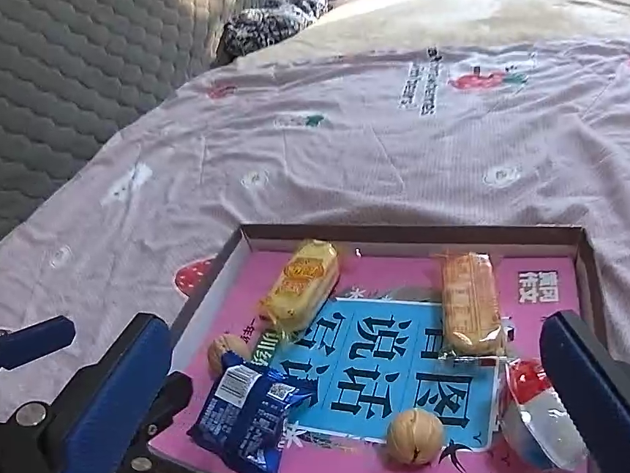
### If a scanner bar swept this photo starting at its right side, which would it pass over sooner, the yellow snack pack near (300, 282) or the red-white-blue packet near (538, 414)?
the red-white-blue packet

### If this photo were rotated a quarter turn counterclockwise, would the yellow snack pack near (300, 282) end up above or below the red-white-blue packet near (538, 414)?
below

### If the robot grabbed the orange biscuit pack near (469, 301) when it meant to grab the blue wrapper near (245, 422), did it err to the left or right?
right

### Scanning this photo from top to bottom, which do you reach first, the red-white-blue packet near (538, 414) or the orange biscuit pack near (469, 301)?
the orange biscuit pack

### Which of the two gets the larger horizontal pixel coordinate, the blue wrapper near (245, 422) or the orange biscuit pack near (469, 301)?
the orange biscuit pack

